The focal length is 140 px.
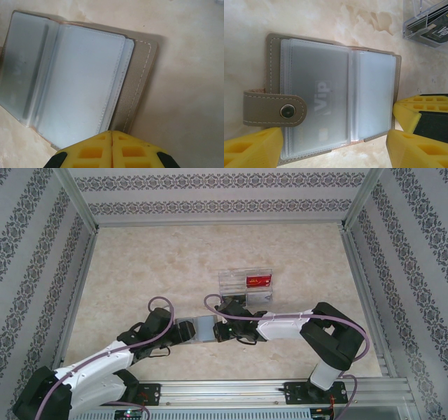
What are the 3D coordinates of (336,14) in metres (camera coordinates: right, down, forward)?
(0.003, -0.070, 0.137)

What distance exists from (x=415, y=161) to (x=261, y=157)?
75mm

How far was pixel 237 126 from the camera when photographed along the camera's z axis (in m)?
0.096

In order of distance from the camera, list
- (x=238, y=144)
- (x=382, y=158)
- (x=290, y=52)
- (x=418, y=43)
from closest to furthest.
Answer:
(x=238, y=144)
(x=290, y=52)
(x=382, y=158)
(x=418, y=43)

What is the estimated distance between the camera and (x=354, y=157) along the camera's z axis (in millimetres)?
154

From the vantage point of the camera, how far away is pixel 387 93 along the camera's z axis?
0.167 metres

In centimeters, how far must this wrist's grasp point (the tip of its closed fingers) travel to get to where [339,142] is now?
4.2

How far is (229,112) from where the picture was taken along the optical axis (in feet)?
0.307

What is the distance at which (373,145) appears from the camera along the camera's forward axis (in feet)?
0.556

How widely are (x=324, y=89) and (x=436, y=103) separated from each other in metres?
0.132

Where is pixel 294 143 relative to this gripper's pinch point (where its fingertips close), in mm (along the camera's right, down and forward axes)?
(-32, 12, 15)

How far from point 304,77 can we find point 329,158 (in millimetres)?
86

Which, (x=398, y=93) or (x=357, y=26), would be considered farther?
(x=398, y=93)

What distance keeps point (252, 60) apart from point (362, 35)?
0.114 meters

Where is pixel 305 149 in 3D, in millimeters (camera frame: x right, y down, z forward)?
(-24, 54, 114)

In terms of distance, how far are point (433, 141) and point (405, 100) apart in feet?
0.382

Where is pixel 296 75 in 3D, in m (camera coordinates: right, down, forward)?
(-0.029, -0.008, 0.108)

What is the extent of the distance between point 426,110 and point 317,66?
0.402 feet

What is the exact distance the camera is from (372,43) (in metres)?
0.164

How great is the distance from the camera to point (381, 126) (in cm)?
16.4

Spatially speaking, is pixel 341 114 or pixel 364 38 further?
pixel 364 38

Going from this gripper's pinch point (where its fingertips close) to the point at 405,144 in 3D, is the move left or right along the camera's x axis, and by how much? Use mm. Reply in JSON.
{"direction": "right", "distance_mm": 37}

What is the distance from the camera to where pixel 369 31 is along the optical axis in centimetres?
16.1

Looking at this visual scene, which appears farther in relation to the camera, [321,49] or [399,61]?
[399,61]

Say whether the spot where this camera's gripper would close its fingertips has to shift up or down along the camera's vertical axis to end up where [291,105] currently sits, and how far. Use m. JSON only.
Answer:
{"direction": "up", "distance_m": 0.020}

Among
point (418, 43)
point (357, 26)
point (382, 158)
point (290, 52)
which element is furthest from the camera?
point (418, 43)

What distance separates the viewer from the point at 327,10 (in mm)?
131
